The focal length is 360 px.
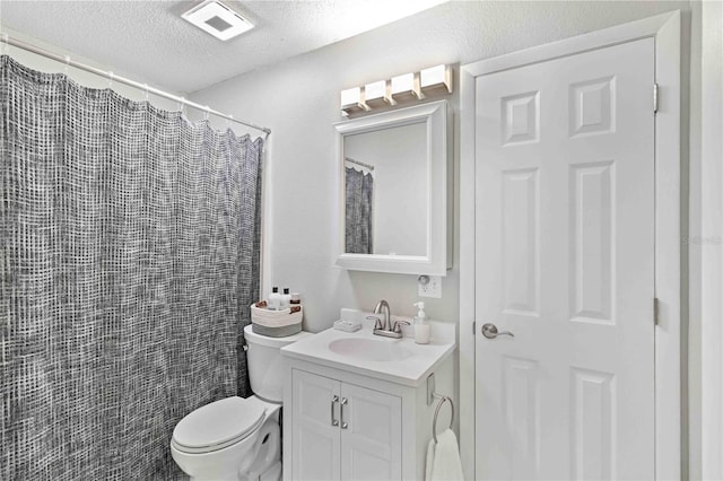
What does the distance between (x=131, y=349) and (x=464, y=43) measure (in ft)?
6.95

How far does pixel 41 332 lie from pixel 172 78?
6.34 ft

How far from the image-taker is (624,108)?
1325 mm

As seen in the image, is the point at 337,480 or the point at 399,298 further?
the point at 399,298

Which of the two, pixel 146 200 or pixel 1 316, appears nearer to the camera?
pixel 1 316

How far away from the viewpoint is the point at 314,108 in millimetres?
2139

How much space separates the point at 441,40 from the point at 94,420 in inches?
92.0

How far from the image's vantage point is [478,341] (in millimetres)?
1606

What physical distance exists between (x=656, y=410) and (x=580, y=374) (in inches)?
9.7

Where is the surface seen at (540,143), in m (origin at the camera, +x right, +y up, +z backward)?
(0.74, 0.40, -1.47)

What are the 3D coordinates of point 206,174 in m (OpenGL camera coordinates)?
(-0.87, 0.37, -2.02)

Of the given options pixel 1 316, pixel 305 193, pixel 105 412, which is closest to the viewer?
pixel 1 316

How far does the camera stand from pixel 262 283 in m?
2.41

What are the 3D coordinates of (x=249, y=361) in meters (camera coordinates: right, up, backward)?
(-0.67, -0.72, -2.12)

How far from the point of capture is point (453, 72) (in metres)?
1.70

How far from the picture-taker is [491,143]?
1576 mm

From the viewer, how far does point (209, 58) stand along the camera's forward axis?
2.28m

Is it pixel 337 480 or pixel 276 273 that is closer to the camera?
pixel 337 480

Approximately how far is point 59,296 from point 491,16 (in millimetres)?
2181

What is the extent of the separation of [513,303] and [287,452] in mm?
1211

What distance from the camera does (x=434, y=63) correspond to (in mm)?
1742

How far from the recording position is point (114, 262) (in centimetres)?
161

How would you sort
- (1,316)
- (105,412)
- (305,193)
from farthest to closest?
(305,193) → (105,412) → (1,316)
